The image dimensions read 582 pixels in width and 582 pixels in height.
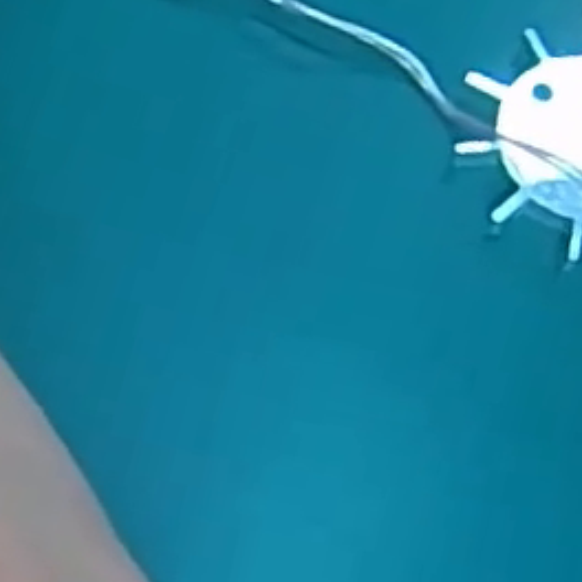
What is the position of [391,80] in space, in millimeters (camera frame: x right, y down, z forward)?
(16, -34, 213)

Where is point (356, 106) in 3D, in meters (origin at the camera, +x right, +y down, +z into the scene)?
(0.011, -0.030, 0.215)

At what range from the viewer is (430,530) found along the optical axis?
237 mm

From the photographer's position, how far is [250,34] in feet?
0.718

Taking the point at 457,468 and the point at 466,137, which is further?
the point at 457,468

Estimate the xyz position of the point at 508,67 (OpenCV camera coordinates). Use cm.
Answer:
(3.5, -3.6, 21.4)

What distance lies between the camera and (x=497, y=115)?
8.25 inches

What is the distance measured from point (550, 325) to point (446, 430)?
0.029 meters

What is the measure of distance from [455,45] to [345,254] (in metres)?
0.039

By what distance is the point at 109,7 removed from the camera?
8.81 inches

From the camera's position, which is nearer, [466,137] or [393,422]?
[466,137]

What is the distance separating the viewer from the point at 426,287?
0.219m

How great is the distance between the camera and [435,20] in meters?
0.213

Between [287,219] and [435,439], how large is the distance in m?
0.047

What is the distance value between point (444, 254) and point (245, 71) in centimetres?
4.5

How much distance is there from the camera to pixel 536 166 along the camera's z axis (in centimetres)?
20.4

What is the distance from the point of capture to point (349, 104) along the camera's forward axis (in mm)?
216

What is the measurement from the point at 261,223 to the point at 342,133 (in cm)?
2.2

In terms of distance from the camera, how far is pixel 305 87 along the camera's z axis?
21.8 cm
